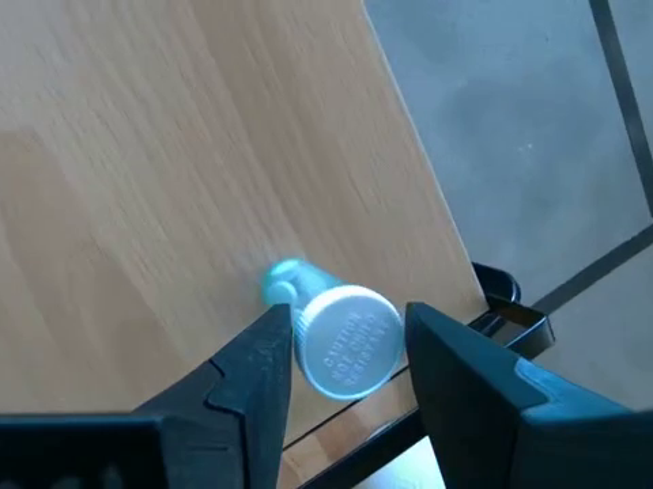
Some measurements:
How far are you from the pale green bottle seen at (339,342)? Measure from the fingertips. [millimetres]
11 mm
